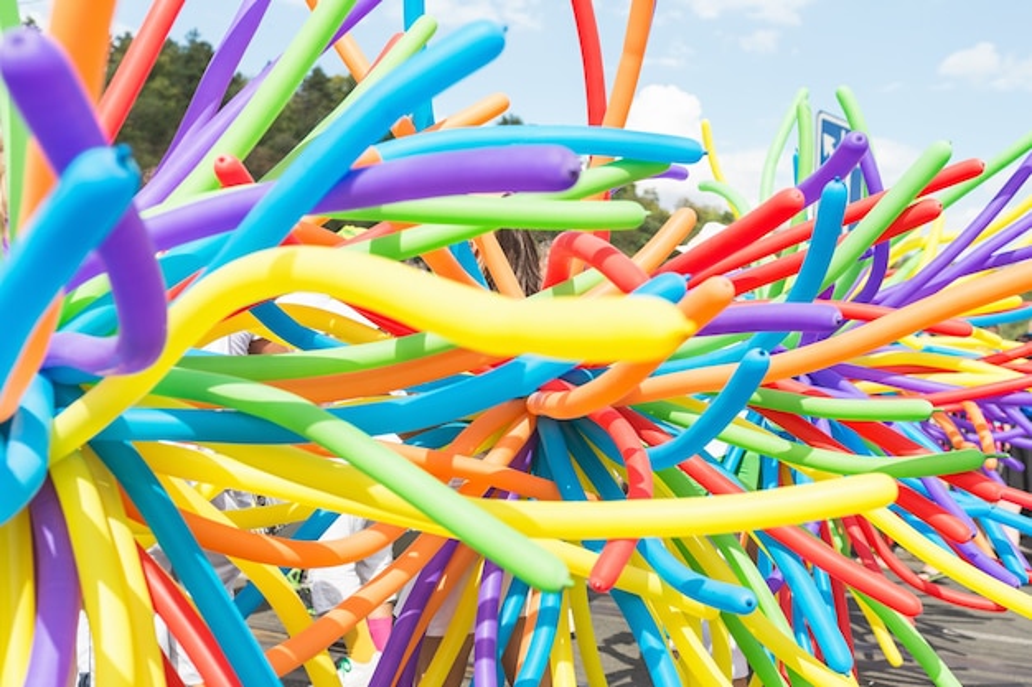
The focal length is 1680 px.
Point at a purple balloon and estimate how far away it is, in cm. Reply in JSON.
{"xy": [378, 190], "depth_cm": 173.2}
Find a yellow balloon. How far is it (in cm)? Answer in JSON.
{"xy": [403, 305], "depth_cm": 162.7}
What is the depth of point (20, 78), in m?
1.55
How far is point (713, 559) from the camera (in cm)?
215.2
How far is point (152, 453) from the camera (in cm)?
184.8
